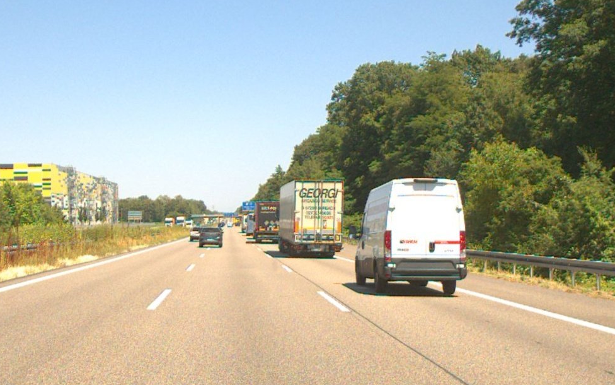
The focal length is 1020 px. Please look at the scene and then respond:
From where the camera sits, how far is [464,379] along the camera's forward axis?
10.7 metres

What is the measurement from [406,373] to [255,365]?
1749 mm

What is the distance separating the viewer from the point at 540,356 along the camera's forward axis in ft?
42.6

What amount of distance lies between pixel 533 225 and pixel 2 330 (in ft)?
92.6

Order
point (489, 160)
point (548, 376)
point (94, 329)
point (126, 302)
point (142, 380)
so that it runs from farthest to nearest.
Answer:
point (489, 160)
point (126, 302)
point (94, 329)
point (548, 376)
point (142, 380)

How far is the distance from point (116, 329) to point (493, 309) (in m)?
8.10

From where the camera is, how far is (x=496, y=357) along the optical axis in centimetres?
1267

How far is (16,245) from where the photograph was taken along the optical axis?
37818 millimetres

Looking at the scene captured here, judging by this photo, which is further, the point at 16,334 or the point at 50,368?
the point at 16,334

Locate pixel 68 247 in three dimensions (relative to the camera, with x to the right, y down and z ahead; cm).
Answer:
(-1108, 240, 4674)

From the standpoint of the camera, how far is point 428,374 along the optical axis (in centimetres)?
1116

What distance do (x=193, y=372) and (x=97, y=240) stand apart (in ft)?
165

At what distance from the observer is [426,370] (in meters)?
11.4

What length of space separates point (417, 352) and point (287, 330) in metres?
3.32

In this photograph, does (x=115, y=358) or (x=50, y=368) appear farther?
(x=115, y=358)

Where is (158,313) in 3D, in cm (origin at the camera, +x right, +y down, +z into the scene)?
(-274, 212, 1853)

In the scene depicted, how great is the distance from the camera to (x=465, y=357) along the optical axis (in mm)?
12660

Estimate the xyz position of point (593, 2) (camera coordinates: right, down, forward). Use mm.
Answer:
(21403, -13530, 77839)

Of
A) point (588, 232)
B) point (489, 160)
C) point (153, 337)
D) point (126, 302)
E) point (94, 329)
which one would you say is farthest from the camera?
point (489, 160)

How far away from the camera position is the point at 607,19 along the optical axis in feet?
262

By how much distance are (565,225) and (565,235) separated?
1.24 feet

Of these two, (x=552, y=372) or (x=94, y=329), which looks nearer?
(x=552, y=372)

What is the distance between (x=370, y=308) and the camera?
20.0 metres
